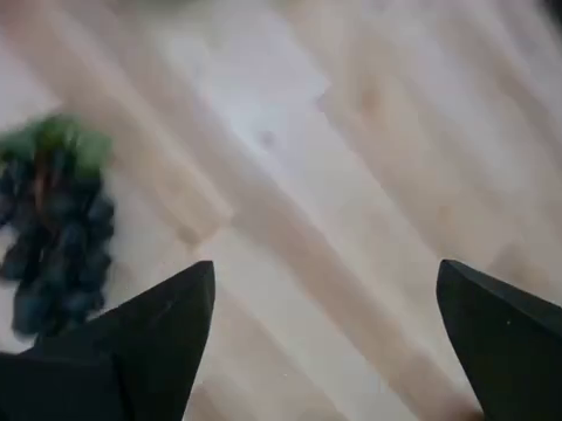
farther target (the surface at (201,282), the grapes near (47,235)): the grapes near (47,235)
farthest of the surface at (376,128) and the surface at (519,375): the surface at (376,128)
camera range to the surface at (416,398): 31.9 centimeters
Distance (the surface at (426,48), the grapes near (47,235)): 33.8 centimeters
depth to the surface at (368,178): 32.1 centimeters
